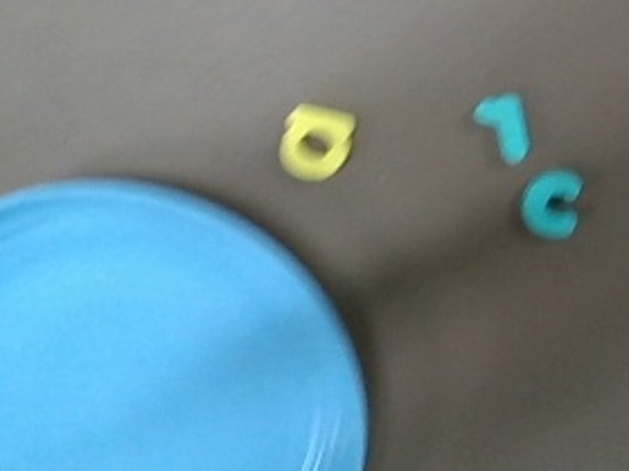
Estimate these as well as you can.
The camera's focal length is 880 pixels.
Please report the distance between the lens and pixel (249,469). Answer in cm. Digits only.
36.9
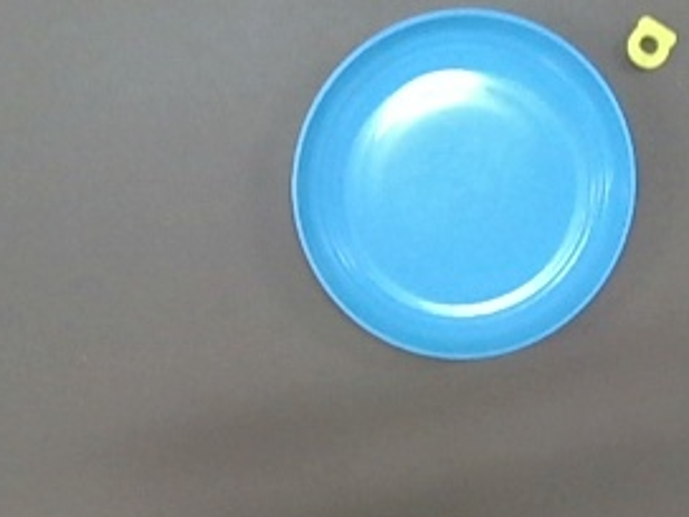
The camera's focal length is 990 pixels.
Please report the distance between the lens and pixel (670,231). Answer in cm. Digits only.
59.8
